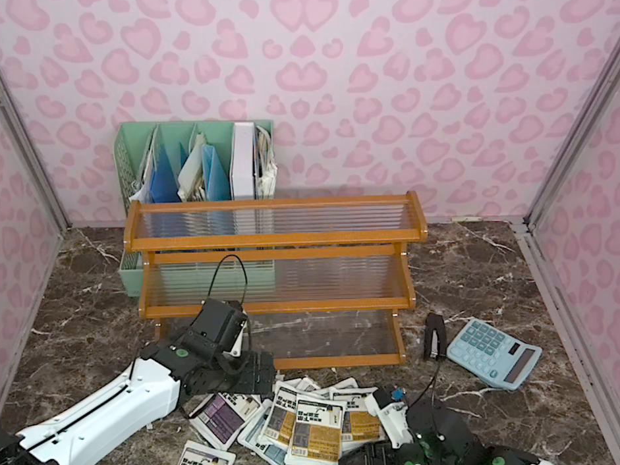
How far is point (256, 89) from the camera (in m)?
1.012
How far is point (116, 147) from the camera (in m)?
1.027
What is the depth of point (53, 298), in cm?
110.4
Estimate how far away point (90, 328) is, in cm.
104.8
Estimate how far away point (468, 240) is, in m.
1.206
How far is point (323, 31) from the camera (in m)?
0.925
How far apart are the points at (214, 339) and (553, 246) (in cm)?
95.4
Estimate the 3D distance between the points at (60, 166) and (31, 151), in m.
0.077
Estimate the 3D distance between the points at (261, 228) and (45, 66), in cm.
52.9
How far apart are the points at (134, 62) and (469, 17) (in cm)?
63.6
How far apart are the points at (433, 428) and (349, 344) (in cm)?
38.9
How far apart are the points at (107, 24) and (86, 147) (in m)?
0.289
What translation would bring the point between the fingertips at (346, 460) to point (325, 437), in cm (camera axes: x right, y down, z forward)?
-3.1, -2.6, 3.3
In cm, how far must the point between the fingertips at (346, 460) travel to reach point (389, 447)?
10.6
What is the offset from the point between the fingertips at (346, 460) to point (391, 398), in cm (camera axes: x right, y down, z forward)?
6.2, -11.2, -4.2
